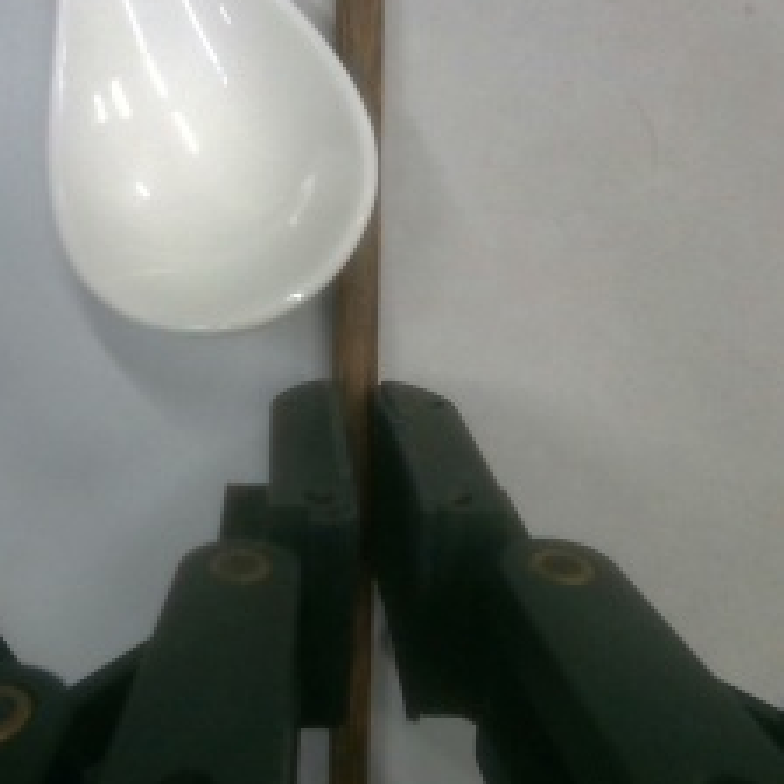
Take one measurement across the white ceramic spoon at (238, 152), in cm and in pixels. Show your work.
Actual size ≈ 4.4 cm
Edge pixels: (50, 152), (376, 152)
Size in the image = 376 - 50 = 326 px
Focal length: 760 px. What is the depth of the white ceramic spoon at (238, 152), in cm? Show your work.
Depth = focal length * actual size / size in the image = 760 * 4.4 / 326 = 10.3 cm
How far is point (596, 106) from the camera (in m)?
0.111
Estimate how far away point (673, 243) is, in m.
0.110
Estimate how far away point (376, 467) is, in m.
0.090
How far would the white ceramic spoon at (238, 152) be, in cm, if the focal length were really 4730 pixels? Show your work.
Depth = focal length * actual size / size in the image = 4730 * 4.4 / 326 = 63.8 cm
